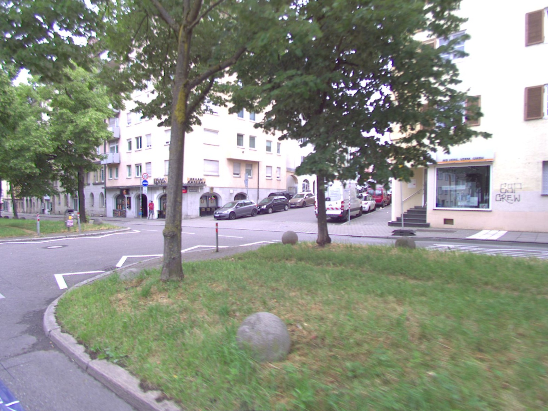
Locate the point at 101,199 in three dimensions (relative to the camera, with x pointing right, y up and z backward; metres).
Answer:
(-21.47, 0.73, -41.47)

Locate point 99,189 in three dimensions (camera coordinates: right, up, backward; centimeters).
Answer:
(-2166, 198, -4124)

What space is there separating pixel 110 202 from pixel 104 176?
3.49m

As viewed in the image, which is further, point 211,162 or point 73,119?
point 211,162

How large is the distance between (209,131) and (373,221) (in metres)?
17.7

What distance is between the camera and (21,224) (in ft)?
48.6

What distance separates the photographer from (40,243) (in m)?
9.59

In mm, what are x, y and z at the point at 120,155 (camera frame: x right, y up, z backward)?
(-17218, 5416, -37388)

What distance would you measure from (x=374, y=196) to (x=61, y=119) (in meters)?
25.3

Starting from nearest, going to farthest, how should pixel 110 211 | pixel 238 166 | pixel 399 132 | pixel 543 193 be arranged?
pixel 399 132
pixel 543 193
pixel 238 166
pixel 110 211

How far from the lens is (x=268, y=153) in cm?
3731

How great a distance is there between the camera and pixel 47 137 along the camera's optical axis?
15434 millimetres

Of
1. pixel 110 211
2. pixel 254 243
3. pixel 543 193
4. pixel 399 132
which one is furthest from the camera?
pixel 110 211

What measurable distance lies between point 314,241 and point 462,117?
3.81 m

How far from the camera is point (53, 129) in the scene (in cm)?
1680

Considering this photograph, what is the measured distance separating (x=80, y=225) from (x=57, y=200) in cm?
4563

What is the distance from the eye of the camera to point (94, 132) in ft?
53.2

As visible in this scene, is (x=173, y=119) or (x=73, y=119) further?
(x=73, y=119)

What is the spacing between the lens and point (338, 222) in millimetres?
21358

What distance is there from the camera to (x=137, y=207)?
3589 centimetres

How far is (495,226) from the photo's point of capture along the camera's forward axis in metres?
15.4

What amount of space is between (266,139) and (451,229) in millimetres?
24602

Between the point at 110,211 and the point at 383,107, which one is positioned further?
the point at 110,211
